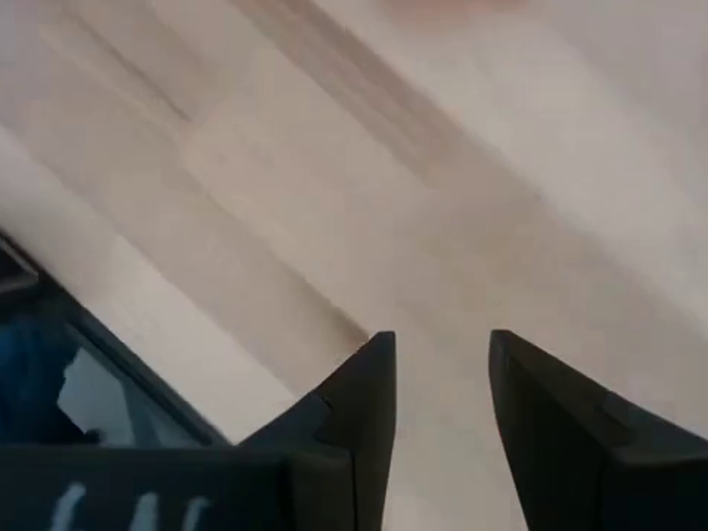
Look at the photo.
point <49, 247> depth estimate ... 25.2 cm
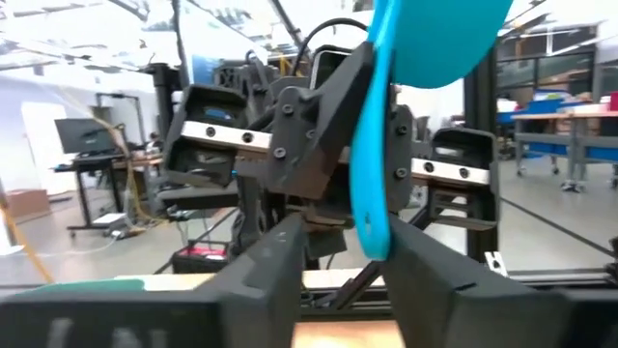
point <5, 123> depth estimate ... 399.9 cm
